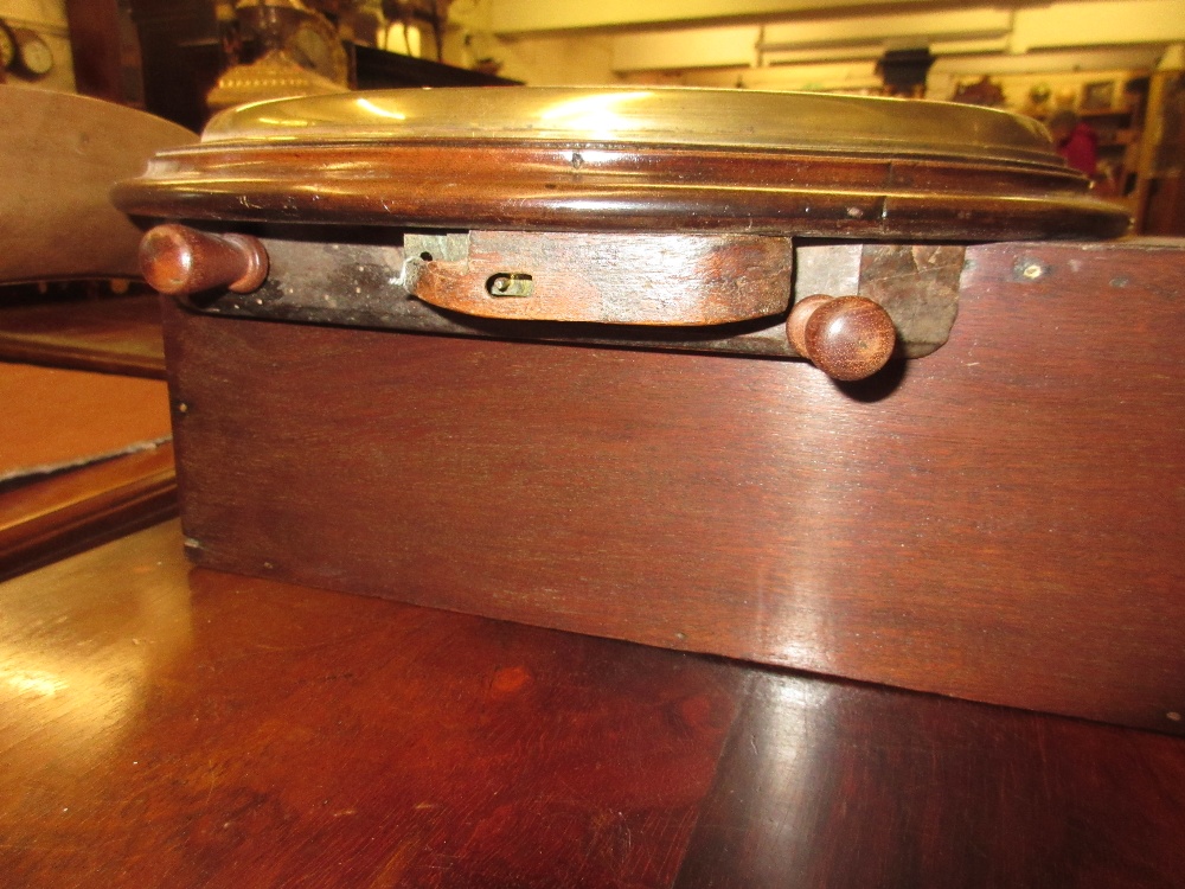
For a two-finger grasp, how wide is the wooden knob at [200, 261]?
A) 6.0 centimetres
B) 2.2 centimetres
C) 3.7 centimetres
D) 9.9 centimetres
B) 2.2 centimetres
